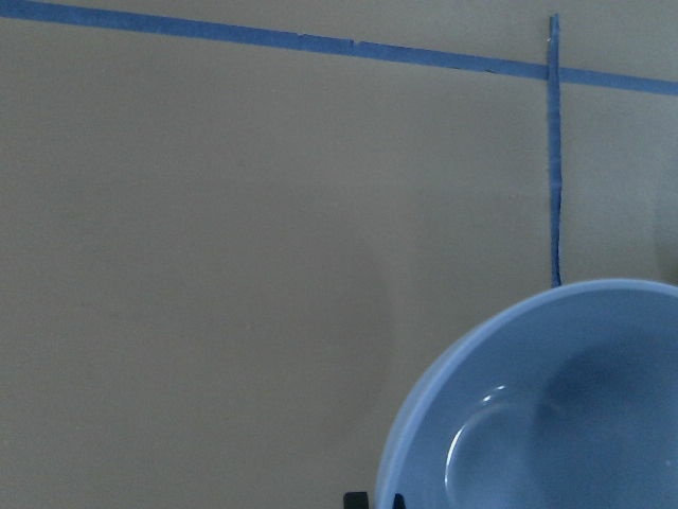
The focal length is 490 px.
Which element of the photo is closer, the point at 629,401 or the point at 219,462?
the point at 629,401

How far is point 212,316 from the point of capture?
0.270 meters

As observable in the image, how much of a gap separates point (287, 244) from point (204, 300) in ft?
0.181

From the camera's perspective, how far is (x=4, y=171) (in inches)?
9.74

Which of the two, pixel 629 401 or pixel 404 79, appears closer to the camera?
pixel 629 401

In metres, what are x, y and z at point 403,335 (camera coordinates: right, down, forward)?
(0.038, 0.047, 0.295)

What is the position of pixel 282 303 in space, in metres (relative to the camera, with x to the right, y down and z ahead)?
(-0.032, 0.027, 0.279)

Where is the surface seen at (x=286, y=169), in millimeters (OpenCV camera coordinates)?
(-30, -50, 282)

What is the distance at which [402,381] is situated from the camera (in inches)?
11.58

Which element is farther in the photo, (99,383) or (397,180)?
(397,180)

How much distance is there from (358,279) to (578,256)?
0.152 metres

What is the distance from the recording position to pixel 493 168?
0.315 metres

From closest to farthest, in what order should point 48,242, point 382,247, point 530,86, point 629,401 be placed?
point 629,401
point 48,242
point 382,247
point 530,86

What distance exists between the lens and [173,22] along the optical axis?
0.270 m

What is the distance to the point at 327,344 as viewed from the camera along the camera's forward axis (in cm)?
28.4

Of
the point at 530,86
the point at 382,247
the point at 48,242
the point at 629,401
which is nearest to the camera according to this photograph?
the point at 629,401

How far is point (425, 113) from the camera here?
30.5 centimetres

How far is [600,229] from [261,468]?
26.4 cm

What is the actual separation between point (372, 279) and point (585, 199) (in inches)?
6.24

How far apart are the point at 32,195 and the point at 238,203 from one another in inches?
4.07

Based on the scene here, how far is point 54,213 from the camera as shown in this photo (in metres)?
0.252

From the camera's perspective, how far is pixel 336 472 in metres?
0.282

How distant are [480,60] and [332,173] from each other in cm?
12.4
